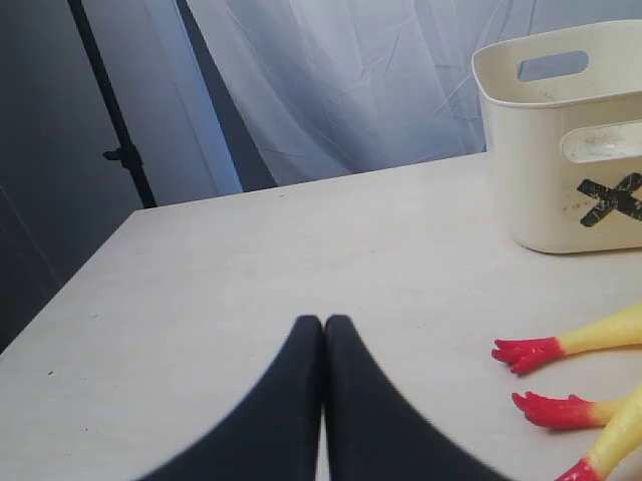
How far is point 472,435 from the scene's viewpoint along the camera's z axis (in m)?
0.305

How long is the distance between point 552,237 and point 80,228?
45.44 inches

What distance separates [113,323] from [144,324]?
0.127ft

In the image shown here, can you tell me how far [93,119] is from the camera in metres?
1.074

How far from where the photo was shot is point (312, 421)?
0.075 m

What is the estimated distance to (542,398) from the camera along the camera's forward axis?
1.003 ft

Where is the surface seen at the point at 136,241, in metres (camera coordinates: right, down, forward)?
(-0.244, 0.029, 0.663)

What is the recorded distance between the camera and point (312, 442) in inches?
2.74

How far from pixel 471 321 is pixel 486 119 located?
181 millimetres

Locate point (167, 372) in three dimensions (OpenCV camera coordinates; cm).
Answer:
(-12.8, 12.9, 41.8)

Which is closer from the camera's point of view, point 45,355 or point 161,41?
point 45,355

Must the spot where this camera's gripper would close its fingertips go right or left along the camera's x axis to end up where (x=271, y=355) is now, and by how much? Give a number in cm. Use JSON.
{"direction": "left", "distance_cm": 4.1}

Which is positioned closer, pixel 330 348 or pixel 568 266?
pixel 330 348

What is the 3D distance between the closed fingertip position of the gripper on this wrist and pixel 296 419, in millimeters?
46

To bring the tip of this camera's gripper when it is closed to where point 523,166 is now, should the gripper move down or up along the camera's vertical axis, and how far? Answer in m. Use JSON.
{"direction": "up", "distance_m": 0.075}

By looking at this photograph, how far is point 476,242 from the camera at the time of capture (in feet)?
1.582

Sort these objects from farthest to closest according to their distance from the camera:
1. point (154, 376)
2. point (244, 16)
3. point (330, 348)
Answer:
1. point (244, 16)
2. point (154, 376)
3. point (330, 348)

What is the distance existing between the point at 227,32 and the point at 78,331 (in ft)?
1.855

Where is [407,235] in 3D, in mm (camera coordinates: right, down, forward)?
(93, 18, 519)

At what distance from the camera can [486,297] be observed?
1.347ft

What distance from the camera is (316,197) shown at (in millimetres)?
651

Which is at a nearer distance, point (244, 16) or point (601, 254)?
point (601, 254)

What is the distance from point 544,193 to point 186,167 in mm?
866

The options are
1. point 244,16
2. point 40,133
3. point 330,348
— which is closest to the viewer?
point 330,348

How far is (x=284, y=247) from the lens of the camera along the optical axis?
1.829ft

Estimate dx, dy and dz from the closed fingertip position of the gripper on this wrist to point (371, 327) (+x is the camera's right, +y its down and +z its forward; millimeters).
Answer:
(41, 57, 289)

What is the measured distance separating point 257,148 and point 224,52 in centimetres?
19.3
